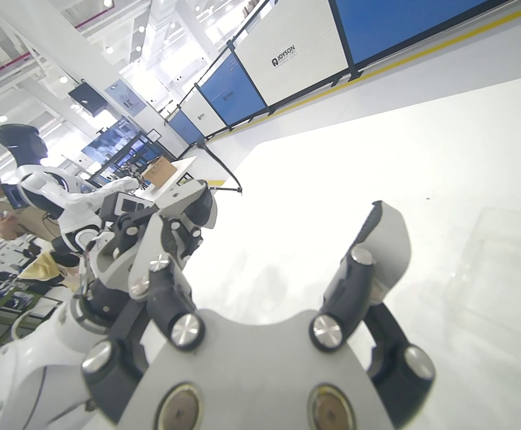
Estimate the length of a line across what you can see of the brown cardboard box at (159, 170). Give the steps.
True size ≈ 23.3 cm
Opposite edges: (149, 181), (169, 161)
Size in the image = √((169 − 149)² + (181 − 161)²) = 28 px
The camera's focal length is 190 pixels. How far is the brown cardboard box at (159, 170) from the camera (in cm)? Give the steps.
Depth = focal length × true size / size in the image = 190 × 23.3 / 28 = 158.1 cm
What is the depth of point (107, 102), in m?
3.96
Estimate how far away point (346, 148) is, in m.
0.38
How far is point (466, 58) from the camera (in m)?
1.23
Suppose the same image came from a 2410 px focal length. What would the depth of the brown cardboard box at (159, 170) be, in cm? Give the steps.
Depth = focal length × true size / size in the image = 2410 × 23.3 / 28 = 2005.5 cm
